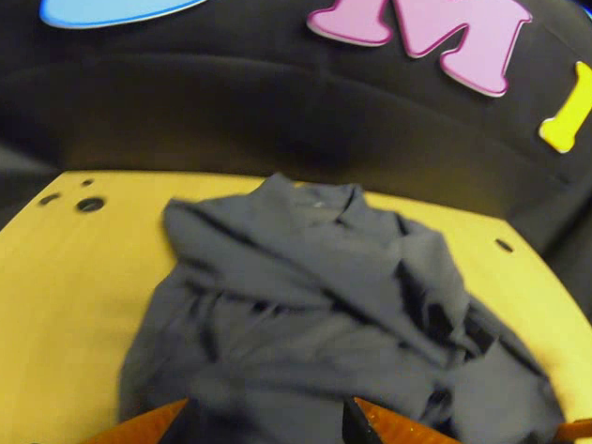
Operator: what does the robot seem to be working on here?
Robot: it seems to be handling or folding a piece of clothing.
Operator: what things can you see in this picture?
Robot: crumpled grey cloth, yellowish table, colourful letters, dark backdrop, orange gripper tips
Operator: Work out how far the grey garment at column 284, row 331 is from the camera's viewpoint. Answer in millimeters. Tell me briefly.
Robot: Measured from the camera, the grey garment at column 284, row 331 is 257 mm away.
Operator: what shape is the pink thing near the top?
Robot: it's shaped like a chunky letter m.
